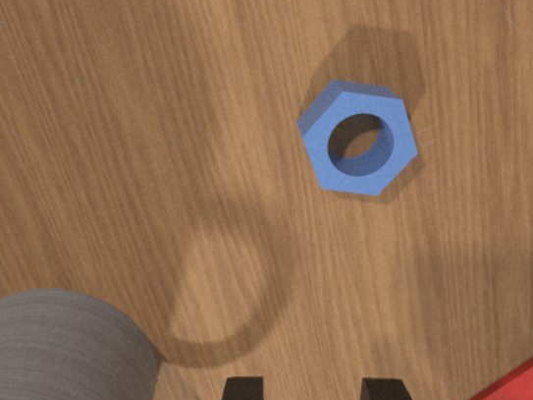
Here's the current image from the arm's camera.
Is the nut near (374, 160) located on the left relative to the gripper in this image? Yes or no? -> no
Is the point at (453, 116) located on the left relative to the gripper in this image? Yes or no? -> no
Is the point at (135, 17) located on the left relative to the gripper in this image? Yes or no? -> yes
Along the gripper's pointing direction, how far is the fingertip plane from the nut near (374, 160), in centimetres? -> 9 cm
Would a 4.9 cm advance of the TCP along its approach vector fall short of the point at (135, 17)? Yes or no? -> yes
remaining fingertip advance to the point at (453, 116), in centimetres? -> 10 cm
